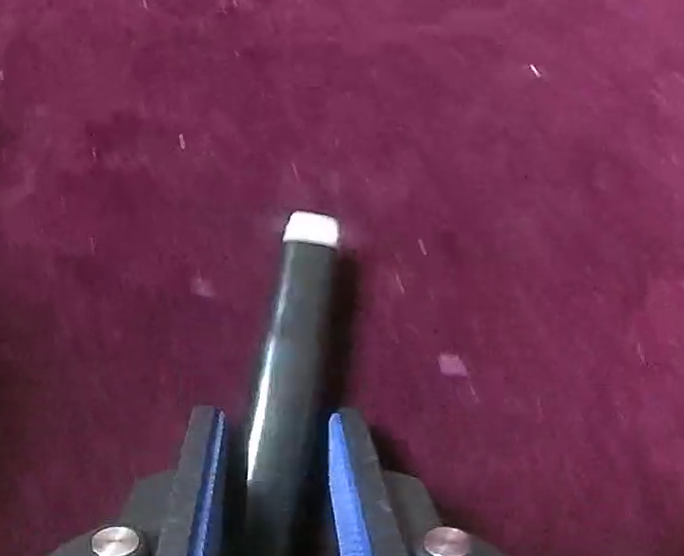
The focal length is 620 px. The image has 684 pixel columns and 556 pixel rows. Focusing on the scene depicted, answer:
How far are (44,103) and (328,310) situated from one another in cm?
11.4

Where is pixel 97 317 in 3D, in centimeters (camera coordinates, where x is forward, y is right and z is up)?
(13.8, -5.8, -1.0)

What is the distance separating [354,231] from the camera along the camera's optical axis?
147 millimetres

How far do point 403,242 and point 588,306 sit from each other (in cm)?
4.8

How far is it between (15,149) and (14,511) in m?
0.105

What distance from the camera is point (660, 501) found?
119 millimetres

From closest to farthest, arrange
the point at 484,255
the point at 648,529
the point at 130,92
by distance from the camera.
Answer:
the point at 648,529, the point at 484,255, the point at 130,92

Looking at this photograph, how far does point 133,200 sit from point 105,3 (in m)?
0.088

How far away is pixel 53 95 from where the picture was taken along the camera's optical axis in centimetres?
17.0

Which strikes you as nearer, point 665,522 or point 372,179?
point 665,522

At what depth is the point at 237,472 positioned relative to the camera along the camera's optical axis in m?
0.111

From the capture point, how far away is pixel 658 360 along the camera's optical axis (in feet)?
0.435

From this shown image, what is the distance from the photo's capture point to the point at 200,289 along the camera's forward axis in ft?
0.463

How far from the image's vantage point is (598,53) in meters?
0.174

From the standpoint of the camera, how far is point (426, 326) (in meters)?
0.137

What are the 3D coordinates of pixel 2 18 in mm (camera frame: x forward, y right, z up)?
(188, -124, 98)

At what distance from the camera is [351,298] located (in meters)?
0.140

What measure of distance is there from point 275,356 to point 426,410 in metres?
0.035

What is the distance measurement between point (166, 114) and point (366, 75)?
58 mm

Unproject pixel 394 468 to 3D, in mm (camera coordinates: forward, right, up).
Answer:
(124, 12, -40)

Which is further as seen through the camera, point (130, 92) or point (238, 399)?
point (130, 92)

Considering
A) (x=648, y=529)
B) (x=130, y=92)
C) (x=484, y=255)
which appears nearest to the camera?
(x=648, y=529)

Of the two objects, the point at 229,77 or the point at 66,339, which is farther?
the point at 229,77
